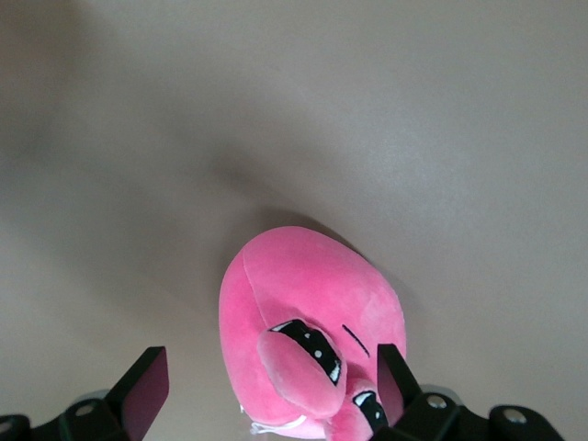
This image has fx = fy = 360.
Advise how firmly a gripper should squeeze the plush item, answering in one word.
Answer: Gently
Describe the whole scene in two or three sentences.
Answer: A pink plush toy with black, white-spotted patches rests on a plain, pale greyish surface. Two black gripper fingers reach in from the bottom corners, and the right one overlaps part of the toy. The rest of the surface is empty apart from soft shadows.
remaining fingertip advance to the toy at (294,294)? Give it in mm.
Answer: 89 mm
